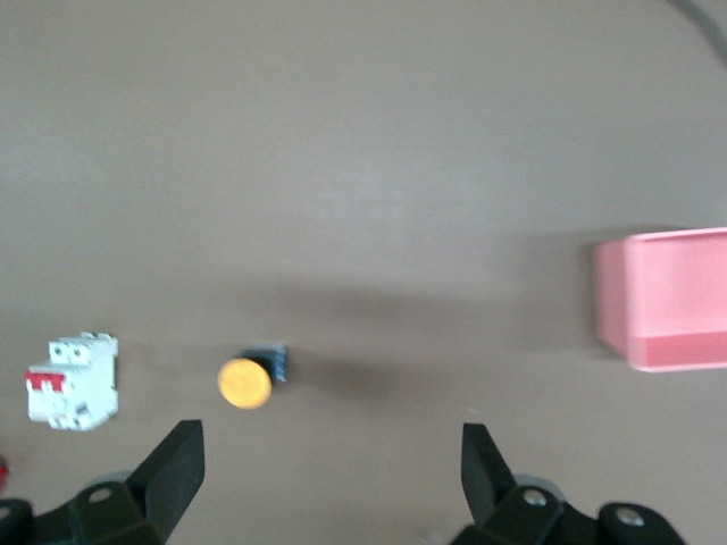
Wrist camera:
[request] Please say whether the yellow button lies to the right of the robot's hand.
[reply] no
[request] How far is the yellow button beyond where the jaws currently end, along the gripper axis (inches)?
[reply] Estimated 7.0 inches.
